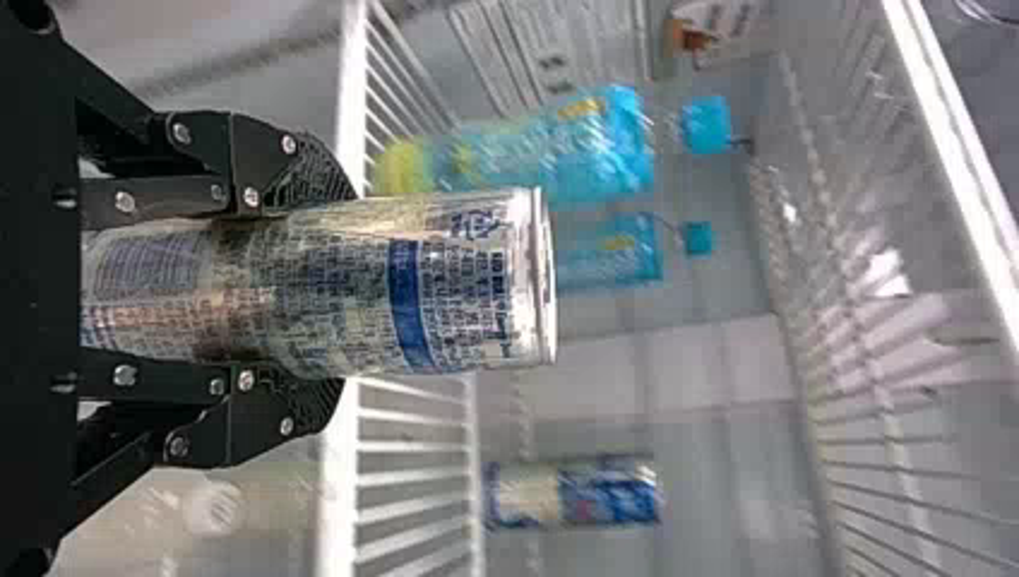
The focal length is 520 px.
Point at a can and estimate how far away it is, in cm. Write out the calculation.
Location: (388, 284)
Opposite edges: (311, 211), (323, 376)
Apparent span = sqrt((323 - 311)^2 + (376 - 211)^2) = 165 px
Physical span ≈ 4.9 cm
Depth = focal length * physical span / apparent span = 520 * 4.9 / 165 = 15.4 cm
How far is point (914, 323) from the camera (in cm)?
26.4
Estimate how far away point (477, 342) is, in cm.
14.3
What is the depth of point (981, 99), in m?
0.479
